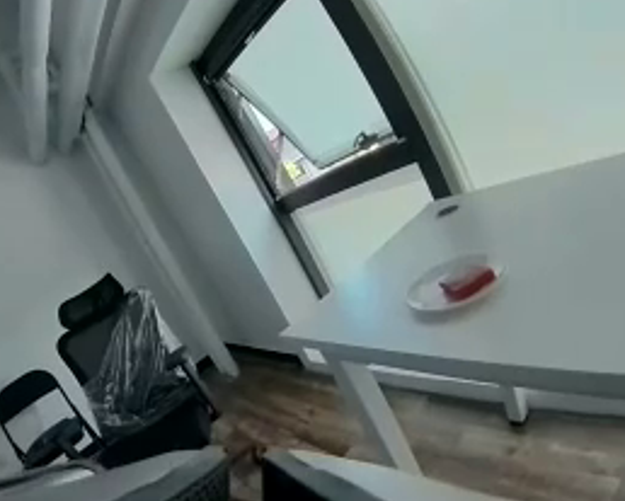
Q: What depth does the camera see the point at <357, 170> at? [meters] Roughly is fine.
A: 1.5 m
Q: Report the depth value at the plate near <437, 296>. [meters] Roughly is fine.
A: 0.5 m
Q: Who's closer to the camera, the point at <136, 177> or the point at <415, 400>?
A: The point at <415, 400>
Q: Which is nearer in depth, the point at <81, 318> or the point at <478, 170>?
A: The point at <478, 170>
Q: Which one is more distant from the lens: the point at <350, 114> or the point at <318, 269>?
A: The point at <318, 269>
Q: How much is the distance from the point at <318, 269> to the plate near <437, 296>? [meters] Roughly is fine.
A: 1.5 m
